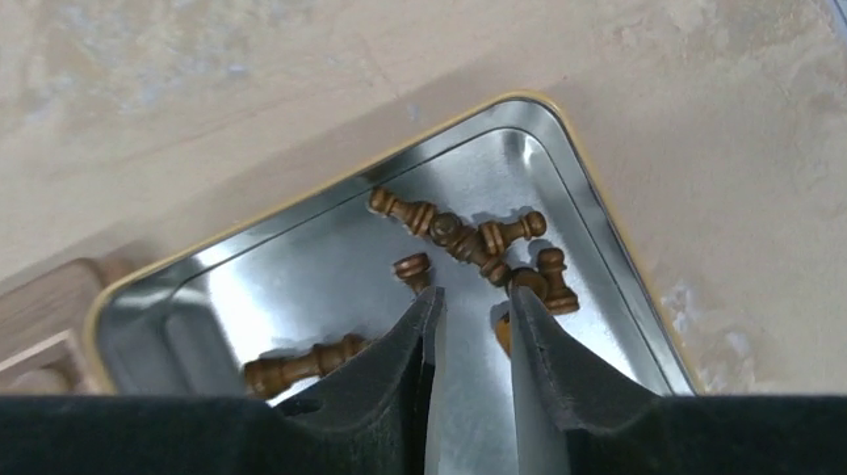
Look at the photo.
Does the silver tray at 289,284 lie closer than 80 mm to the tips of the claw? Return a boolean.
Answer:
False
